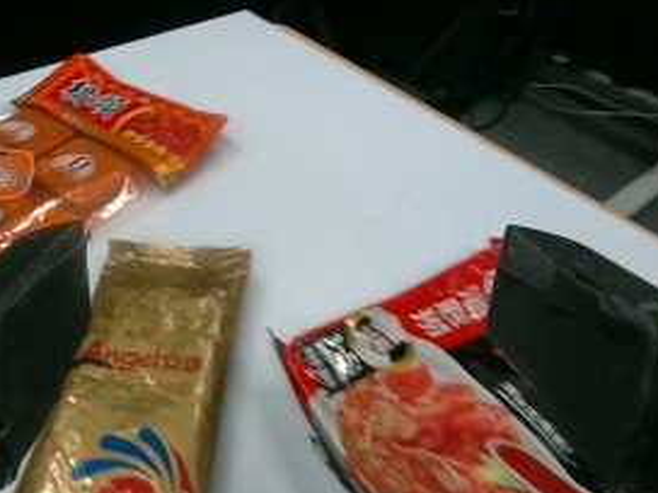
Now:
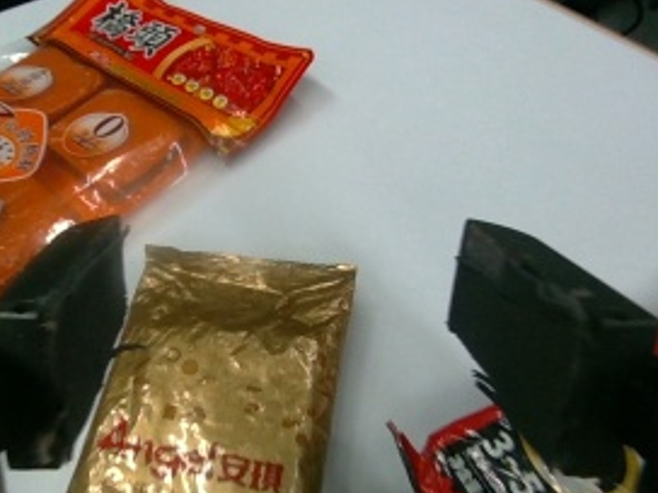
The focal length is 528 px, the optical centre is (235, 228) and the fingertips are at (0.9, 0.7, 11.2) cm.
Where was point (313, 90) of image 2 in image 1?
[228, 144]
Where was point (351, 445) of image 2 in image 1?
[248, 360]
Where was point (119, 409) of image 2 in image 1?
[95, 334]
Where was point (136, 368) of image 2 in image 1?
[105, 310]
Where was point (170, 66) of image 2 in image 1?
[123, 125]
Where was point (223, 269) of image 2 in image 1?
[163, 255]
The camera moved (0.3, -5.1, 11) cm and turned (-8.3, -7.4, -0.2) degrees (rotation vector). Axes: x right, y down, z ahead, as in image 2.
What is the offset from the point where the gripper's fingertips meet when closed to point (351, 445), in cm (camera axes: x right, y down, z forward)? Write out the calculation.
In image 1: (248, 360)
Lens distortion: small
With the camera's turn undone = (248, 360) rotated by (8.3, 7.4, 0.2) degrees = (315, 282)
Parallax in y = 282 - 445 = -163 px
Pixels from centre = 282 - 228 = 54 px
Depth = (focal length × move down - pixels from centre × move ahead) / parallax = (528 × (-5.1) - 54 × 11) / (-163) = (-2692.8 - 594) / (-163) = -3286.8 / (-163) = 20.2 cm
Right of the camera = (x - centre x) × depth / focal length = (351 - 235) × 20.2 / 528 = 4.4 cm
Down from the camera = (y - centre y) × depth / focal length = (445 - 228) × 20.2 / 528 = 8.3 cm
From the fingertips = (right, down, depth) - fingertips = (4.4, 8.3, 20.2) - (0.9, 0.7, 11.2) = (3.5, 7.6, 9.0) cm
Between the fingers? no
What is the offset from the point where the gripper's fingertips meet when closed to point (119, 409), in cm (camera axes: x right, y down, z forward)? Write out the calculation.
In image 1: (95, 334)
Lens distortion: small
With the camera's turn undone = (95, 334) rotated by (8.3, 7.4, 0.2) degrees = (168, 254)
Parallax in y = 254 - 409 = -155 px
Pixels from centre = 254 - 228 = 26 px
Depth = (focal length × move down - pixels from centre × move ahead) / parallax = (528 × (-5.1) - 26 × 11) / (-155) = (-2692.8 - 286) / (-155) = -2978.8 / (-155) = 19.2 cm
Right of the camera = (x - centre x) × depth / focal length = (119 - 235) × 19.2 / 528 = -4.2 cm
Down from the camera = (y - centre y) × depth / focal length = (409 - 228) × 19.2 / 528 = 6.6 cm
From the fingertips = (right, down, depth) - fingertips = (-4.2, 6.6, 19.2) - (0.9, 0.7, 11.2) = (-5.1, 5.9, 8.0) cm
Between the fingers? no
